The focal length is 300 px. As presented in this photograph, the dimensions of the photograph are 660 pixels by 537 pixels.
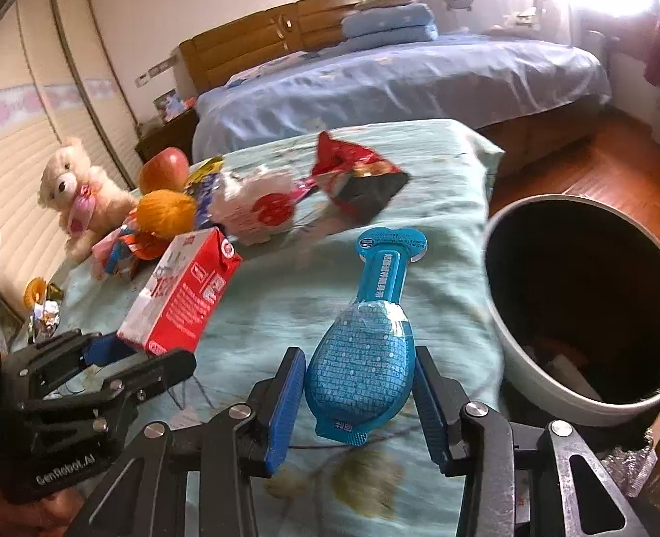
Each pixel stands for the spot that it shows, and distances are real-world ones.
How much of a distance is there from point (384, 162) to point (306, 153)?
0.169 metres

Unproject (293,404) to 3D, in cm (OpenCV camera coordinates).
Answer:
(-1.3, 4.6, 9.3)

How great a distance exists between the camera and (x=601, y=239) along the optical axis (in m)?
0.196

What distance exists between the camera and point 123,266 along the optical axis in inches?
11.40

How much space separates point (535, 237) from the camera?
0.227 m

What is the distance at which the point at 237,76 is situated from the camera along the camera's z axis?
1762 mm

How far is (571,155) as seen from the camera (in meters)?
0.964

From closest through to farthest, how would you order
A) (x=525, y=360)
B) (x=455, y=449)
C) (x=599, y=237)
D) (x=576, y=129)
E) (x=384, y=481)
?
(x=455, y=449), (x=384, y=481), (x=525, y=360), (x=599, y=237), (x=576, y=129)

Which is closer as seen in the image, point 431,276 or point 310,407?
point 310,407

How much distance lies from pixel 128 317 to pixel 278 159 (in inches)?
11.34

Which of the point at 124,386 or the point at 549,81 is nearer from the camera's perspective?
the point at 124,386

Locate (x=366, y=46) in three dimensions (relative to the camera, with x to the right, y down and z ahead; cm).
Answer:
(17.7, -128.3, 136.5)

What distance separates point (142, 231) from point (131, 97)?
2348 millimetres

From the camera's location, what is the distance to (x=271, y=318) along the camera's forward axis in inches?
7.35

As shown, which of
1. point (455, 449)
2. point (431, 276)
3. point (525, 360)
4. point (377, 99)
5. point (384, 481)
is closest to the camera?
point (455, 449)

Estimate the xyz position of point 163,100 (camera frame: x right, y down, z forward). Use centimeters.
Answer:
(-126.2, -124.8, 171.1)

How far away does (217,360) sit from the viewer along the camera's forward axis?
17.5 centimetres

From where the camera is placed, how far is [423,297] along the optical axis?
15.9cm

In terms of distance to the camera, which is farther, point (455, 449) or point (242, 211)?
point (242, 211)

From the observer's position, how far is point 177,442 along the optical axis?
2.60 inches

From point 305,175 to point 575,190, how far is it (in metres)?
1.100

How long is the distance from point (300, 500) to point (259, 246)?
192 millimetres

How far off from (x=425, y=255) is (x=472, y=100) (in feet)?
2.293
